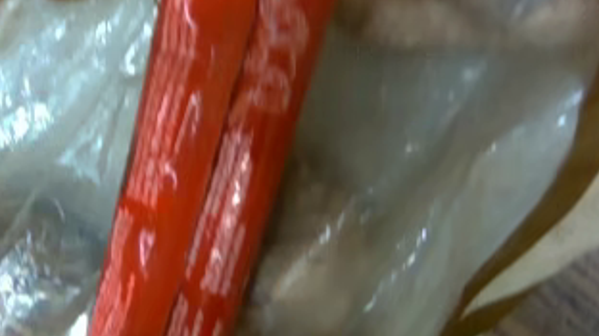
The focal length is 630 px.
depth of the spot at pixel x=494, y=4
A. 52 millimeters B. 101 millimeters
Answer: B
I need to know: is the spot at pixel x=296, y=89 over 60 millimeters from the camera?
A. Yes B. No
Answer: A
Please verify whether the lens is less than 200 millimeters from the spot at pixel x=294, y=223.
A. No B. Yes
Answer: B
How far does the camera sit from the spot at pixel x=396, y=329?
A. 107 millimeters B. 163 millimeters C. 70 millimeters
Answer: A
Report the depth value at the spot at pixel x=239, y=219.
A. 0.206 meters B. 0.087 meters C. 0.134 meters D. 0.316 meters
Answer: B
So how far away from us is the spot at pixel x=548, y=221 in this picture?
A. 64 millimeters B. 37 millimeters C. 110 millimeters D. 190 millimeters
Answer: C
